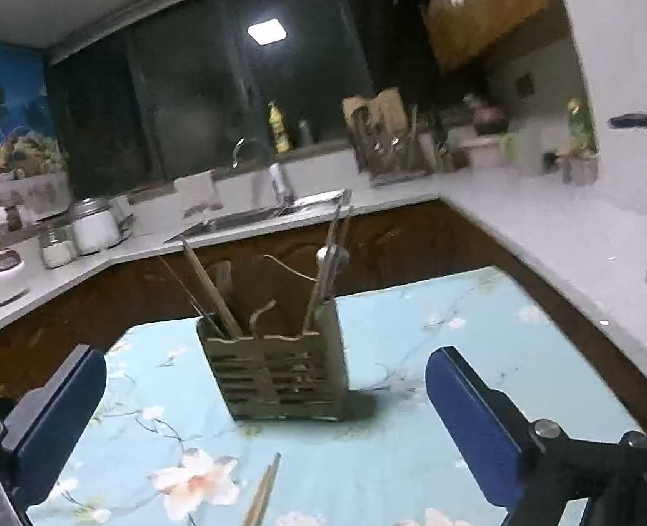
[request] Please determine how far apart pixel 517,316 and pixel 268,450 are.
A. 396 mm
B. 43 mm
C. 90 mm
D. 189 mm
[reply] A
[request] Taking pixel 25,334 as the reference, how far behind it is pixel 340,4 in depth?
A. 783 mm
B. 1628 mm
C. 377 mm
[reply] A
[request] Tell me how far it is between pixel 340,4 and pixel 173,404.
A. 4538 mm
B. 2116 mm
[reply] B
